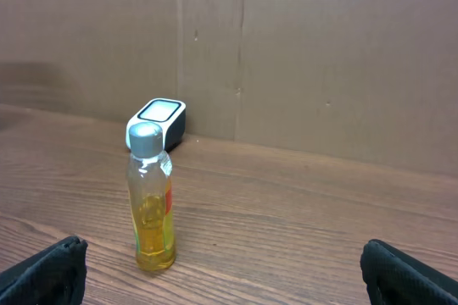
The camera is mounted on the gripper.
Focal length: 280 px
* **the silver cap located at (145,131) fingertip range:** 7.3 in
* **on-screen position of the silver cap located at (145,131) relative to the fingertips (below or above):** above
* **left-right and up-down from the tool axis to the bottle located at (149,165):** left by 3.1 in / down by 2.0 in
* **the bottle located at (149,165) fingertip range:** 7.3 in
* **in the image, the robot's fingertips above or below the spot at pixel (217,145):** below
